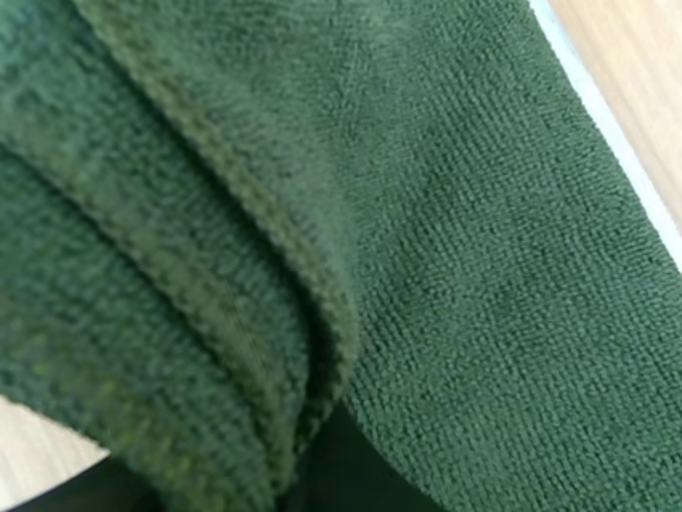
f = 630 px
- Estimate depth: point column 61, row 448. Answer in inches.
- 7.1 inches from the camera.
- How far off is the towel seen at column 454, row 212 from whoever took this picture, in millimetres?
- 159 millimetres or so.
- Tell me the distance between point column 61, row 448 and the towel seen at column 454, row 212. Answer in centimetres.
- Close to 13.0 centimetres.
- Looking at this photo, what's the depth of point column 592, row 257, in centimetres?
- It's 16.2 centimetres away.
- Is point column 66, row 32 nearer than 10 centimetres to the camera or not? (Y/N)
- Y
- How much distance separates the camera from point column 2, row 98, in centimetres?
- The camera is 7.4 centimetres from point column 2, row 98.
